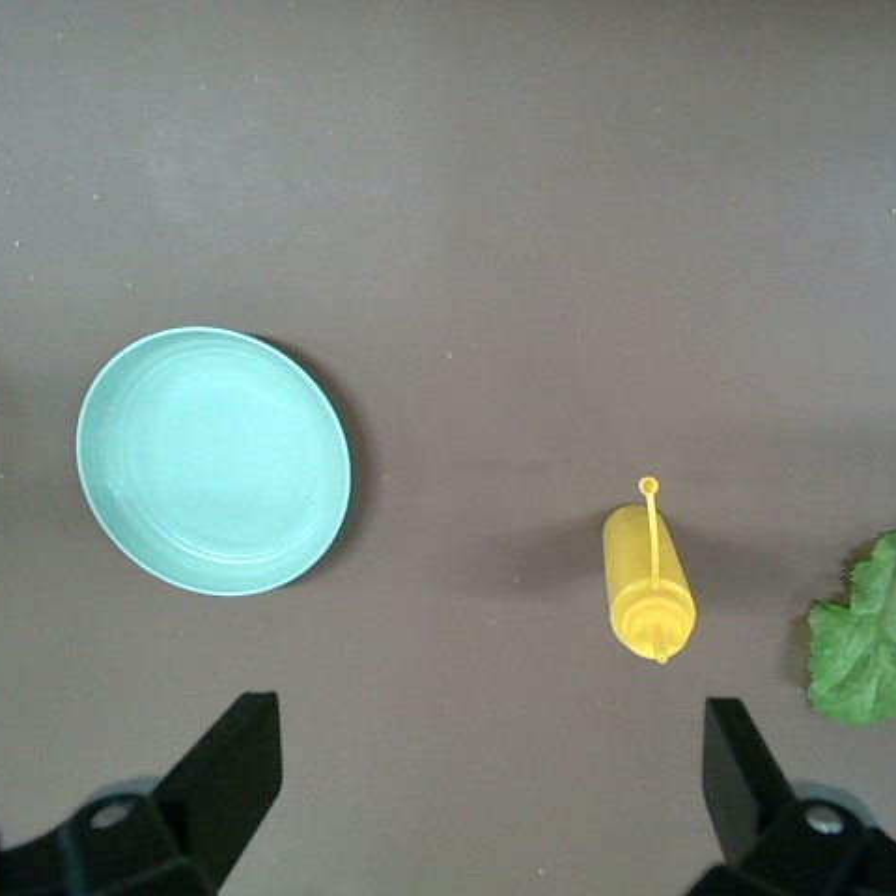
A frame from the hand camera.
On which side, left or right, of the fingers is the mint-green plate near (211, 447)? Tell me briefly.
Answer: Left!
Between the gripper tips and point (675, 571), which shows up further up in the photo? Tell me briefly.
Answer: Point (675, 571) is further up in the photo.
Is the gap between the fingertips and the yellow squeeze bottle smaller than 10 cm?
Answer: no
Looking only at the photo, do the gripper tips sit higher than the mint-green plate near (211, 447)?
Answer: No.
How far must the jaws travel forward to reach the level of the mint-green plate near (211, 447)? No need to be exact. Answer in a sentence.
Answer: It's 37 cm.
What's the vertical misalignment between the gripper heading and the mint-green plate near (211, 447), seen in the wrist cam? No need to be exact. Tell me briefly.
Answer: Around 2 cm up, I think.
